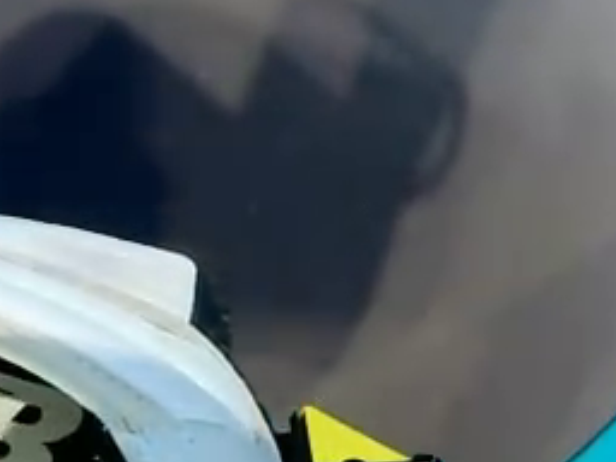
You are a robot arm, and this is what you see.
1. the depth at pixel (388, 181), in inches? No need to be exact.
9
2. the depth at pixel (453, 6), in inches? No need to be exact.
10
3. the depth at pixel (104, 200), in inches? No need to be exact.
7
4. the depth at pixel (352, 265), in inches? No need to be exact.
9
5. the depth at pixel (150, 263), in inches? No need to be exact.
4
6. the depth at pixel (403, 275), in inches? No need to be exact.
9
